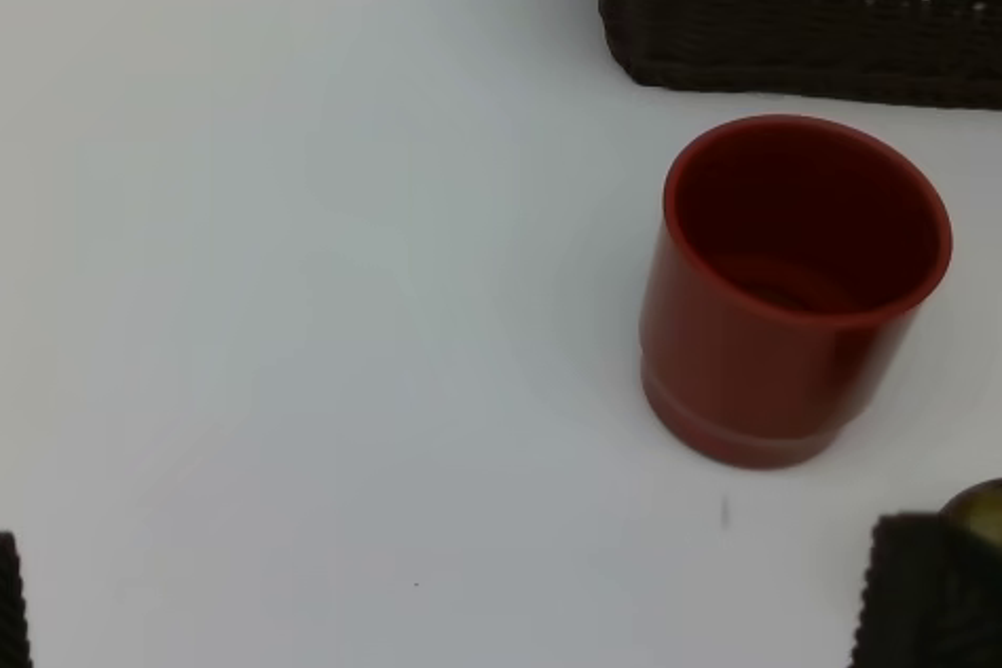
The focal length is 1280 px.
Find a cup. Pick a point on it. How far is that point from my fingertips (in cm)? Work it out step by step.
Where the fingertips would meet: at (442, 563), depth ~ 12.4 cm
Cup: at (802, 254), depth ~ 42.7 cm
Forward = object depth - fingertip depth = 42.7 - 12.4 = 30.3 cm
Right of the fingertips ~ 12.8 cm
Down from the fingertips ~ -2.9 cm
Distance = sqrt(forward**2 + right**2 + down**2) = sqrt(30.3**2 + 12.8**2 + (-2.9)**2) = 33.0 cm
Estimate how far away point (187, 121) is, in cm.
50.1
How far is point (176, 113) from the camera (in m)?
0.503
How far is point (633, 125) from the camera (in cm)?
50.8
